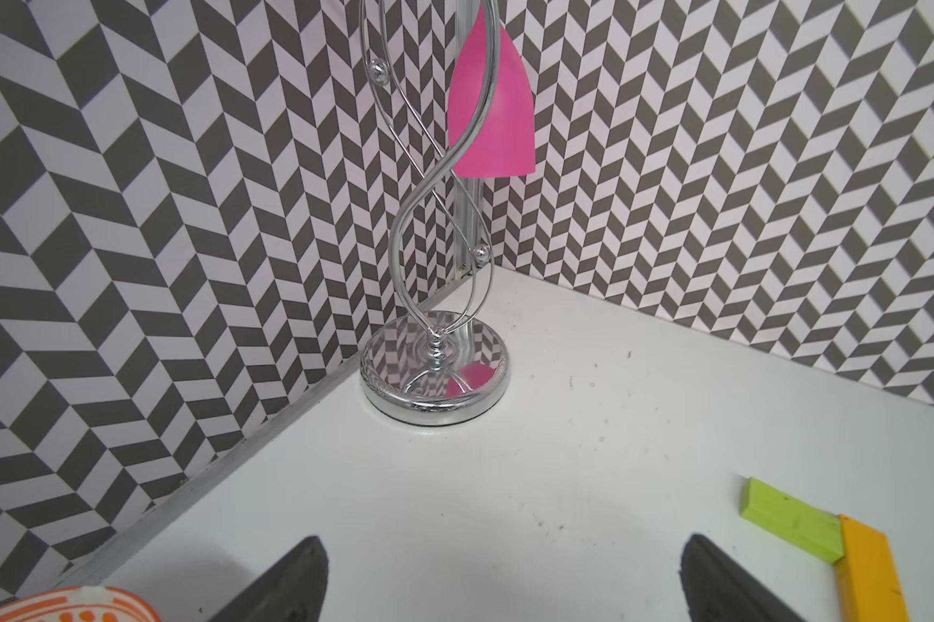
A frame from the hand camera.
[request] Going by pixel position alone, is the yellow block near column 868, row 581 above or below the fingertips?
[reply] below
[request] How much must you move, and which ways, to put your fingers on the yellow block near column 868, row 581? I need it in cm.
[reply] 24.8 centimeters to the right, then 14.6 centimeters down, then 7.7 centimeters forward
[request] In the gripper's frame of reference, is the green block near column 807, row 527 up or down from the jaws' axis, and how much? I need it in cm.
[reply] 14.0 centimeters down
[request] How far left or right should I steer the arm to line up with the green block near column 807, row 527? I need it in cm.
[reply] 23.1 centimeters to the right
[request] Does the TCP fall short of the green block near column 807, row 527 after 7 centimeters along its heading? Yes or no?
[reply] yes
